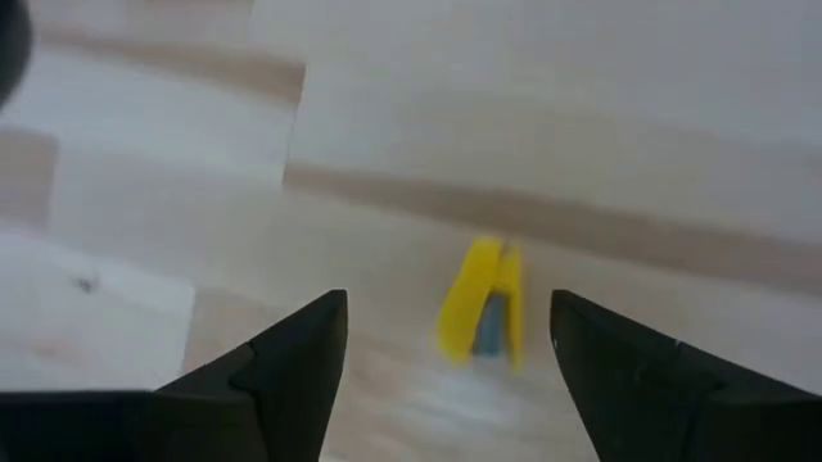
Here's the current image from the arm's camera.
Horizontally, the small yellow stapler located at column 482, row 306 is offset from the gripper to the right.
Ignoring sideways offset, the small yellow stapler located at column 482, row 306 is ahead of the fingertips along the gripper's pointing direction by 1.2 cm.
